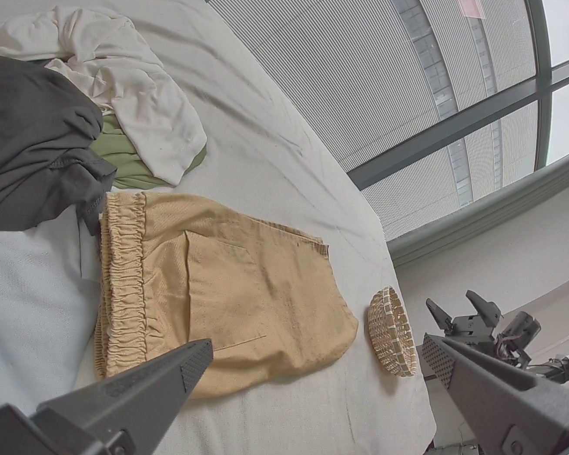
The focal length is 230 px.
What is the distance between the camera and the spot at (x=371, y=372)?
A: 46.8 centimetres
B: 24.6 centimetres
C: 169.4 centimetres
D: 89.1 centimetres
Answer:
A
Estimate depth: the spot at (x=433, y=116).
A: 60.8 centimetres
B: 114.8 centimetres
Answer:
B
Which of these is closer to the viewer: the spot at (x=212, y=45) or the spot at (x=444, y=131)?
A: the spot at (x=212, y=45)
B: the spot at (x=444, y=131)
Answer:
A
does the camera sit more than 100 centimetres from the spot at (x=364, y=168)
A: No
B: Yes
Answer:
B
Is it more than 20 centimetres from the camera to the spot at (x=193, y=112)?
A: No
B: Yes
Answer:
B
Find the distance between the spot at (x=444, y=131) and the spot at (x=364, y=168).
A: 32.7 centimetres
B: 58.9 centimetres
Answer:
B
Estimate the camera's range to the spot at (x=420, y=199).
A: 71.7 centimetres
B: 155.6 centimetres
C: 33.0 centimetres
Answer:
B
